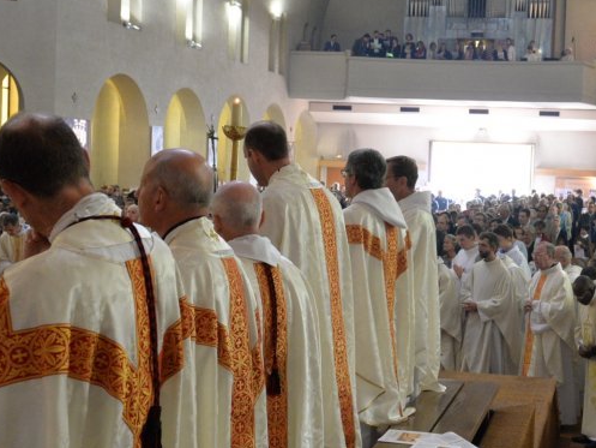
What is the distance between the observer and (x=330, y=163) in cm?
3529

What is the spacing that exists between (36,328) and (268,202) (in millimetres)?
2334

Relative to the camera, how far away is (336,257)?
207 inches

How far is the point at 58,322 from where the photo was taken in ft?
8.82

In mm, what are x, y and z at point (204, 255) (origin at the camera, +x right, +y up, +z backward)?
(-283, -96, -3333)

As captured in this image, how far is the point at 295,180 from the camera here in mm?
4983

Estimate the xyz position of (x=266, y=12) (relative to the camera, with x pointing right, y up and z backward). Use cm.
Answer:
(-85, 596, -2993)

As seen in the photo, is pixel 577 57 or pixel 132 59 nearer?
pixel 132 59

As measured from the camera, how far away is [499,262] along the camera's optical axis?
33.7 feet

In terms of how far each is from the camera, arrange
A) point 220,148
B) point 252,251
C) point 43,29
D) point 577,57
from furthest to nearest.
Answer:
point 577,57 > point 220,148 > point 43,29 > point 252,251

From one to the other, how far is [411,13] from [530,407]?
1129 inches

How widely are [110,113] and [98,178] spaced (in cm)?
161

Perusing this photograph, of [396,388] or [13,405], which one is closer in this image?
[13,405]

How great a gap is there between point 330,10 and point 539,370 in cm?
2740

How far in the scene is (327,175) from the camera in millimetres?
36409

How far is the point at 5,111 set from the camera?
22654 millimetres

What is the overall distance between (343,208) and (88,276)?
3667 mm

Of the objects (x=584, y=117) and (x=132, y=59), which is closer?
(x=132, y=59)

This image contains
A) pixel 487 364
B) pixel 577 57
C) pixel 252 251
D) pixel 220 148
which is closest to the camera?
pixel 252 251

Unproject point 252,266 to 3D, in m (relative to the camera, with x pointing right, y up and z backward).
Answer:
(-0.16, -0.15, -3.84)

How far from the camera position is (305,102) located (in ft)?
112

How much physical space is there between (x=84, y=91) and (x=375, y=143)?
16.3 metres

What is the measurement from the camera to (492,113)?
33869 mm
